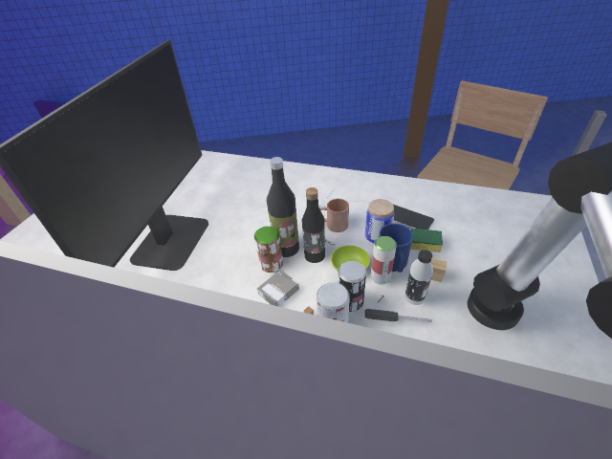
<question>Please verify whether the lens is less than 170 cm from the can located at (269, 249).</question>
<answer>yes</answer>
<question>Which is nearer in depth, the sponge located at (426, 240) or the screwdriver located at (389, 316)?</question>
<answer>the screwdriver</answer>
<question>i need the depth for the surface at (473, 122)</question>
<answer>about 202.7 cm</answer>
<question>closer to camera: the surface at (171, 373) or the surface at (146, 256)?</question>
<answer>the surface at (171, 373)</answer>
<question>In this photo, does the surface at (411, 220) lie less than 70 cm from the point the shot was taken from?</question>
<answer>no</answer>
